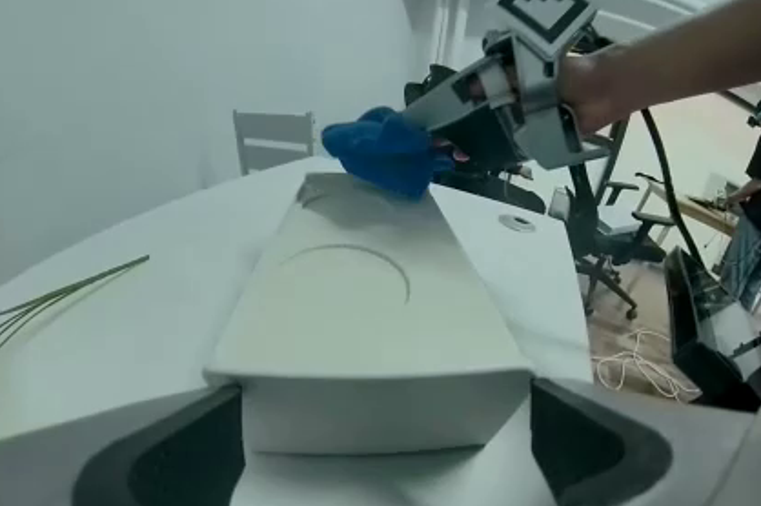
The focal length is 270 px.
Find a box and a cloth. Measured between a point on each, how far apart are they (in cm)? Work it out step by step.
Box: pixel (372, 312), depth ≈ 13.1 cm
Cloth: pixel (385, 151), depth ≈ 23.1 cm
Difference in the image plane ≈ 11.5 cm
Depth difference = 23.1 − 13.1 = 10.0 cm
Total distance = √(difference in the image plane² + depth difference²) = √(11.5² + 10.0²) = 15.2 cm
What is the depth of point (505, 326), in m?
0.13
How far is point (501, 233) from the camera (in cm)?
40.2
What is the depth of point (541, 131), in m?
0.19
